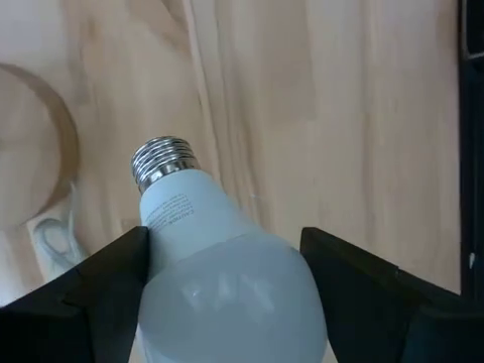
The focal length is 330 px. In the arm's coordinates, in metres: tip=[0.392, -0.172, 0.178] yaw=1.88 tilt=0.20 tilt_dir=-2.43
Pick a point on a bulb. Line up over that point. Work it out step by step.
Bulb: pixel (230, 306)
Where the gripper would land: (226, 241)
Offset right in the picture ≈ 0.002 m
Offset up in the picture ≈ -0.008 m
Picture right, in the arm's axes = (cos(yaw), sin(yaw)) = (cos(1.88), sin(1.88)) = (-0.304, 0.953)
Picture up, in the arm's axes = (-sin(yaw), cos(yaw)) = (-0.953, -0.304)
Move = offset right · picture right + offset up · picture up = 0.002 · (-0.304, 0.953) + (-0.008) · (-0.953, -0.304) = (0.007, 0.004) m
Goal = tip + move = (0.392, -0.172) + (0.007, 0.004) = (0.399, -0.168) m
Length of the move = √(0.007² + 0.004²) = 0.008 m
Lined up to begin with (within 0.02 m)? 0.008 < 0.02, so yes
